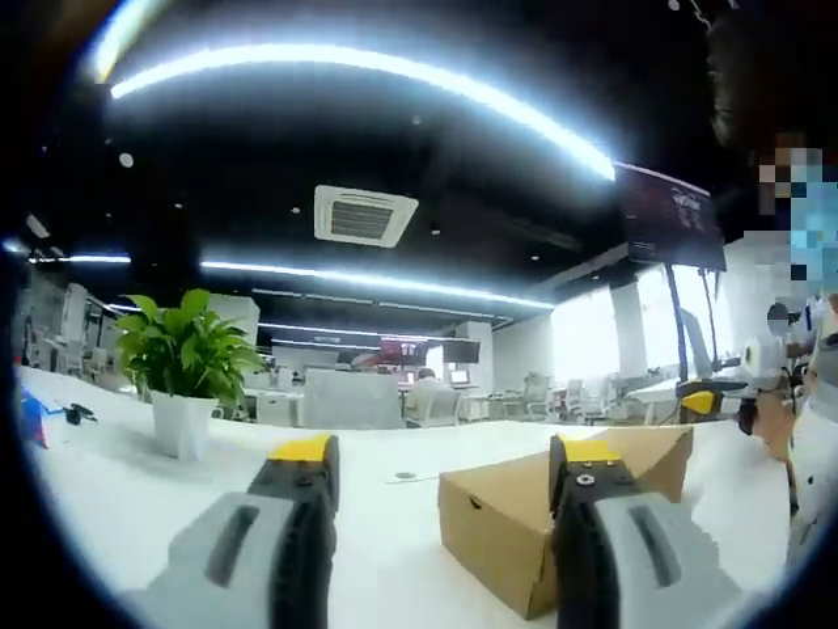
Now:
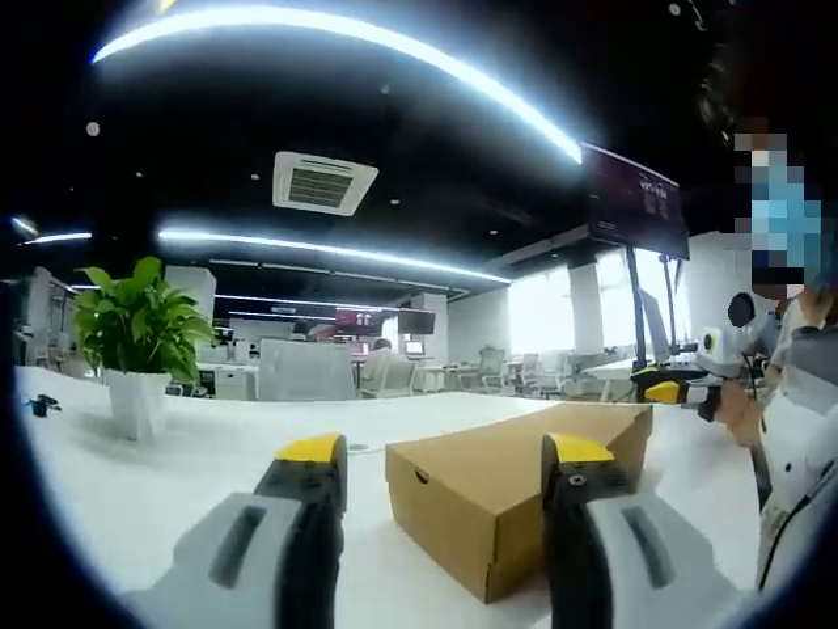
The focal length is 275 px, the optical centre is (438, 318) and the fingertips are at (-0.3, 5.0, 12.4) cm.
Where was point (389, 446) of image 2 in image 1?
[442, 475]
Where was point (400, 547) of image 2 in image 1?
[446, 569]
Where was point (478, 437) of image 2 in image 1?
[528, 464]
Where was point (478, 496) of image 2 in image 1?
[527, 518]
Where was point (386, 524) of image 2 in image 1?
[434, 547]
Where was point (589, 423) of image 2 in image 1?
[630, 445]
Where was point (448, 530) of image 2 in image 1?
[495, 551]
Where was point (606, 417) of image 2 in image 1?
[648, 440]
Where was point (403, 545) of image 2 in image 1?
[450, 567]
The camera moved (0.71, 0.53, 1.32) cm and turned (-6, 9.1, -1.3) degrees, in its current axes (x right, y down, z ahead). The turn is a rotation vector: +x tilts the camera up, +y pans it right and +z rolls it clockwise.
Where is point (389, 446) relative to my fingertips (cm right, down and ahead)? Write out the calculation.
Match in image 1: (442, 475)
Lens distortion: too large to triangulate
Depth: about 23.6 cm
Right of the camera: about -4.6 cm
Down from the camera: about 12.0 cm
From the fingertips = (right, down, depth) - fingertips = (-4.6, 12.0, 23.6) - (-0.3, 5.0, 12.4) = (-4.3, 7.0, 11.2) cm
Between the fingers? no
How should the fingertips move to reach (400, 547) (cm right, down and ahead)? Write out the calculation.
Match in image 1: (446, 569)
Lens distortion: too large to triangulate
Depth: about 18.3 cm
Right of the camera: about -3.5 cm
Down from the camera: about 20.7 cm
From the fingertips = (right, down, depth) - fingertips = (-3.5, 20.7, 18.3) - (-0.3, 5.0, 12.4) = (-3.2, 15.7, 5.9) cm
Between the fingers? no
